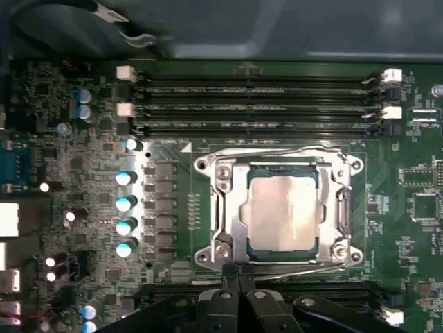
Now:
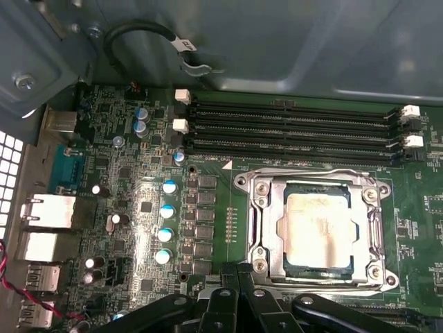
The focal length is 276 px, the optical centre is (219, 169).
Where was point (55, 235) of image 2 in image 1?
[4, 244]
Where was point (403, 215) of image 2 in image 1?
[375, 190]
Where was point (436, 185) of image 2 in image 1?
[413, 156]
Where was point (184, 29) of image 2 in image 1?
out of view
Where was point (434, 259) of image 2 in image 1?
[402, 232]
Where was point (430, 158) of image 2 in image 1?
[410, 126]
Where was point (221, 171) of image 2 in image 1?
[179, 154]
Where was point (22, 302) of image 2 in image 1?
out of view
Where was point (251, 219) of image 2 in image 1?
[214, 205]
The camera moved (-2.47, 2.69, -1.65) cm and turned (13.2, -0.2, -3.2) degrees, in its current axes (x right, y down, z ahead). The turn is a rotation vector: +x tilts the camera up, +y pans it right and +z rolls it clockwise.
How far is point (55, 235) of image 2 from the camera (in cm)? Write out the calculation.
In image 1: (4, 244)
Lens distortion: small
With the camera's turn undone = (4, 244) rotated by (-13.2, 0.2, 3.2) degrees = (-20, 304)
Shift in x = -20 - 55 = -75 px
Pixels from centre = -20 - 219 = -239 px
Depth = (focal length × move right - pixels from centre × move ahead) / shift = (276 × (-2.47) - (-239) × (-1.65)) / (-75) = (-681.72 - 394.35) / (-75) = -1076.07 / (-75) = 14.3 cm
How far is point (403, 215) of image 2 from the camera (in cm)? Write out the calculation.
In image 1: (375, 190)
Lens distortion: small
With the camera's turn undone = (375, 190) rotated by (-13.2, 0.2, 3.2) degrees = (381, 266)
Shift in y = 266 - 215 = 51 px
Pixels from centre = 266 - 169 = 97 px
Depth = (focal length × move down - pixels from centre × move ahead) / shift = (276 × 2.69 - 97 × (-1.65)) / 51 = (742.44 - (-160.05)) / 51 = 902.49 / 51 = 17.7 cm
